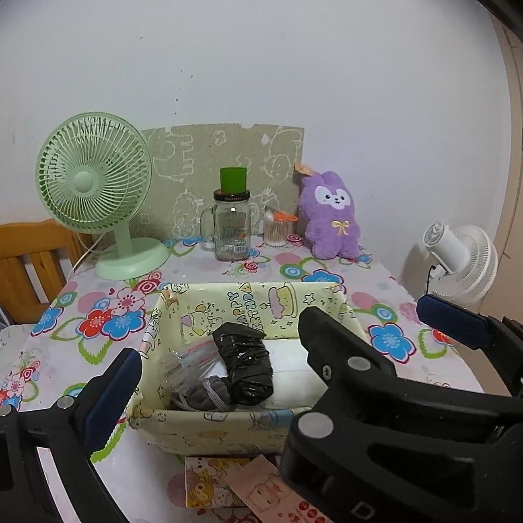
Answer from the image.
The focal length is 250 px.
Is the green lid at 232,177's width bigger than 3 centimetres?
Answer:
Yes
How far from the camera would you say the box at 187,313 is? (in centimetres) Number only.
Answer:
27.0
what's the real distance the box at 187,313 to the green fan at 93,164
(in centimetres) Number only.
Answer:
26.4
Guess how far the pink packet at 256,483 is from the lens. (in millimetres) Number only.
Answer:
142
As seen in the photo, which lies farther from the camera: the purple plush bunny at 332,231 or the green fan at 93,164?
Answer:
purple plush bunny
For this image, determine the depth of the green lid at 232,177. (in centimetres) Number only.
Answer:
42.5
